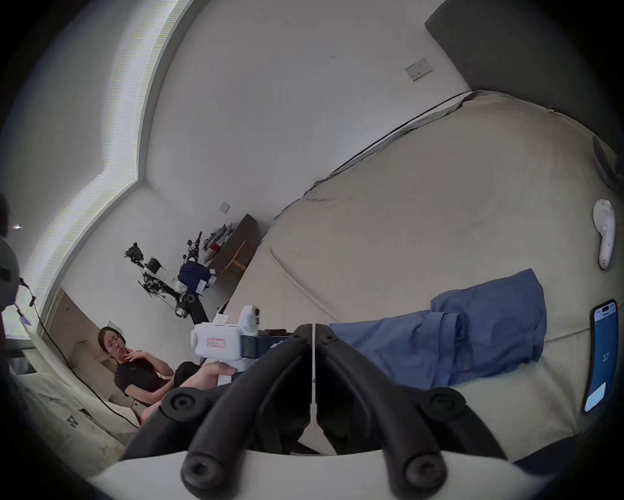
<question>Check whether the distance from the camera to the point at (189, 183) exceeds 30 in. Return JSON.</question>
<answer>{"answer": true}</answer>
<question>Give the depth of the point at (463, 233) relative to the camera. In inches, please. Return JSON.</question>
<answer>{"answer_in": 11.8}</answer>
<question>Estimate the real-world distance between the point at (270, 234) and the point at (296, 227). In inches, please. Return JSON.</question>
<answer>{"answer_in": 20.3}</answer>
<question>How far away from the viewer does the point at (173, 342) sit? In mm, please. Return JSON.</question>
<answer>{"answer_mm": 1650}</answer>
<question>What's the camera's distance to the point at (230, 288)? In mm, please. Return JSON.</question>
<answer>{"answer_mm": 1978}</answer>
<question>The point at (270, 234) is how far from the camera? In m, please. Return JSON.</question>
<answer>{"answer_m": 1.574}</answer>
